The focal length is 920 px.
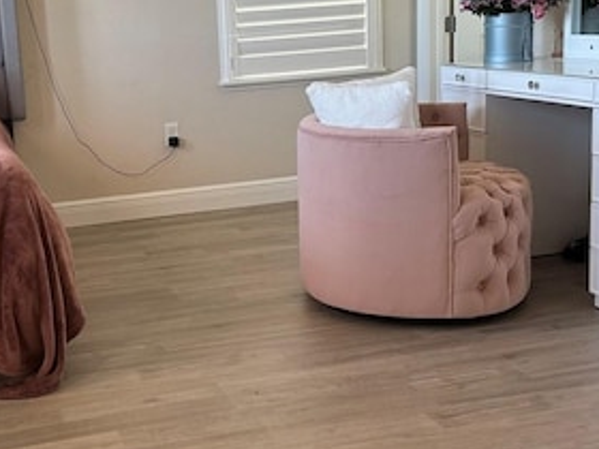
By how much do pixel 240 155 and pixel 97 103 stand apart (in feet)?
2.71

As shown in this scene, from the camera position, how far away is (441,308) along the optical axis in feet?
10.3

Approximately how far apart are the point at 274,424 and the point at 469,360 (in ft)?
2.37

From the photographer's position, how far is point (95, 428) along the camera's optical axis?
2.46 metres

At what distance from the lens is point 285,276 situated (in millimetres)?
3739

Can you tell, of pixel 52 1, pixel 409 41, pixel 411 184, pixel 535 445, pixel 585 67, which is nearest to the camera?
pixel 535 445

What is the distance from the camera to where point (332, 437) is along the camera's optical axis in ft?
7.96

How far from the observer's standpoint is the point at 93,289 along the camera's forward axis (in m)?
3.61

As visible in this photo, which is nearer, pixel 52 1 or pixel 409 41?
pixel 52 1

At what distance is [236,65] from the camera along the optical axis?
4772 millimetres

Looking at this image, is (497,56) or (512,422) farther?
(497,56)

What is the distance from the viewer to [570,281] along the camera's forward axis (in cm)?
366

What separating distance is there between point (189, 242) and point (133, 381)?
1.56 metres

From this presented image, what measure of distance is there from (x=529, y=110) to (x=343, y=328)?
1311 millimetres

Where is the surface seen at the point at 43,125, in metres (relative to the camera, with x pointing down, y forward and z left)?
(-0.50, 4.46, 1.28)

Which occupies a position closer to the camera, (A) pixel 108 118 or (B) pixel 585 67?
(B) pixel 585 67

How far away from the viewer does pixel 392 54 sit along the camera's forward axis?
16.9 feet

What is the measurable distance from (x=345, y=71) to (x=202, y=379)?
2.67m

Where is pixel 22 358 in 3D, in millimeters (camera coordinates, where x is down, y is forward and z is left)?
(396, 2637, 814)

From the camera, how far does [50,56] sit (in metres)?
4.39

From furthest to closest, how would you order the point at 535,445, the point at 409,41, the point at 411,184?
the point at 409,41
the point at 411,184
the point at 535,445

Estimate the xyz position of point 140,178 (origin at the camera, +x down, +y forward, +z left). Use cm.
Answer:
(-24, 470, 83)

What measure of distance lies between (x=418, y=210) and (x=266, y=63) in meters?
2.05
